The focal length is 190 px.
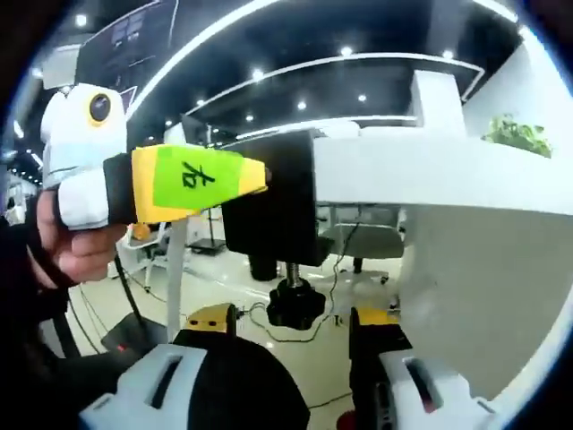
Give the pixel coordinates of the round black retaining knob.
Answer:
(295, 302)

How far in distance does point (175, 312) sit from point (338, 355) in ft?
2.345

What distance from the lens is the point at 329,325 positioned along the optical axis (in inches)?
34.42

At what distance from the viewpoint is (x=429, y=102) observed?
6.469 ft

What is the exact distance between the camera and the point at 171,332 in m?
0.537

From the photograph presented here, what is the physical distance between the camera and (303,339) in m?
0.782

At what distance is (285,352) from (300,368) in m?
0.121

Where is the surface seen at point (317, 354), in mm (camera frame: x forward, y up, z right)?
(684, -629, 103)

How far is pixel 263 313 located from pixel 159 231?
3.160ft

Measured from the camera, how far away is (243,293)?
3.975 ft

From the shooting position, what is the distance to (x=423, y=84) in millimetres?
1923

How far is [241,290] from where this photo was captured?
1.246 m

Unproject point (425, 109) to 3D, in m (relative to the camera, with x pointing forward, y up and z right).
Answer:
(2.037, 1.625, 2.011)

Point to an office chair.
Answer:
(370, 240)

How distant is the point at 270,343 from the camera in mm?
761
